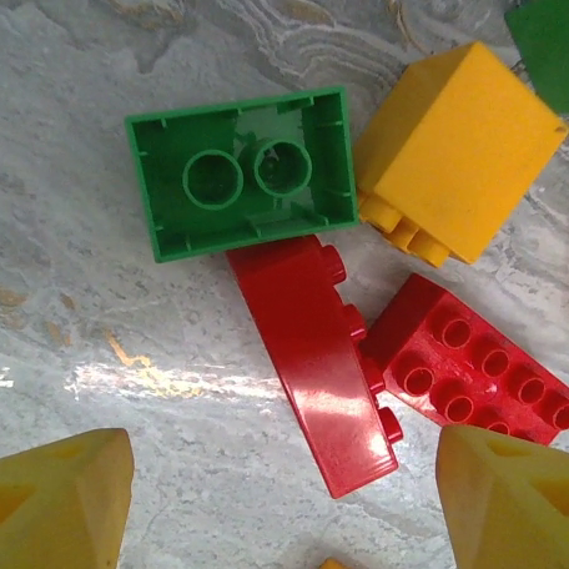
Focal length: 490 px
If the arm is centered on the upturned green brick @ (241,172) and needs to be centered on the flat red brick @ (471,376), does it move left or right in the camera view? right
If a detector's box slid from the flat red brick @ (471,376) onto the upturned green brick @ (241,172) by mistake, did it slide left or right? left
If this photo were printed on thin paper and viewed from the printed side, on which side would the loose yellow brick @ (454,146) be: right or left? right
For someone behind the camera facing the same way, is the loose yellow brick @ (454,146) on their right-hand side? yes
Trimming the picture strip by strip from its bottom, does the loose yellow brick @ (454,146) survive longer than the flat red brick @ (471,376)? yes
